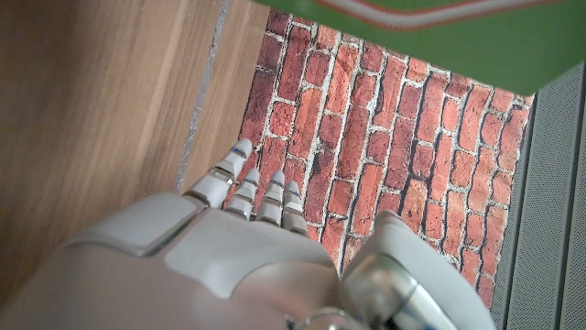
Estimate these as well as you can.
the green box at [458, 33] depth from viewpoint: 0.07 m
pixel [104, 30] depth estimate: 0.12 m
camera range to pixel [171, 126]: 0.21 m
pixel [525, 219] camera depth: 1.11 m
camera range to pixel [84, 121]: 0.12 m
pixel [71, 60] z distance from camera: 0.10 m
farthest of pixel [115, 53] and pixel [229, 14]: Pixel [229, 14]
